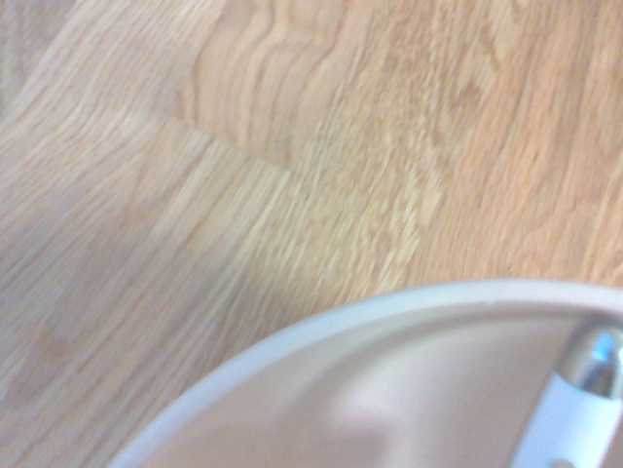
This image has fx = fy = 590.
Operator: What is the depth value of point <427, 264> in centimeters? Roughly is fine. Say it as you would aloud.
Robot: Twenty centimetres.
Operator: Please tell me the depth of point <243, 274> as seen from the camera. [centimeters] Roughly is fine. Say it as you would aloud.
Robot: Twenty centimetres.
Operator: Quick one: depth of point <248, 55> in centimeters? Roughly is fine. Say it as you would aloud.
Robot: Twenty-one centimetres.
Operator: Please determine how far apart point <568, 262> and point <233, 268> are. [centimeters] Roughly is fine. Say it as you would aloud.
Robot: Eleven centimetres.
Operator: distance from camera to point <350, 139> in centimeters? Roughly is fine. Say it as you would aloud.
Robot: Twenty-one centimetres.
Operator: Q: distance between point <427, 264> and point <248, 55> in centimeters? Roughly is fine. Say it as you would aloud.
Robot: Ten centimetres.
Operator: Please tell me the depth of point <568, 262> as seen from the camera. [centimeters] Roughly is fine. Say it as you would aloud.
Robot: Nineteen centimetres.
Operator: Where along the depth axis is point <323, 152>, counting from the camera in centimeters? Roughly is fine. Say it as you would aloud.
Robot: Twenty centimetres.
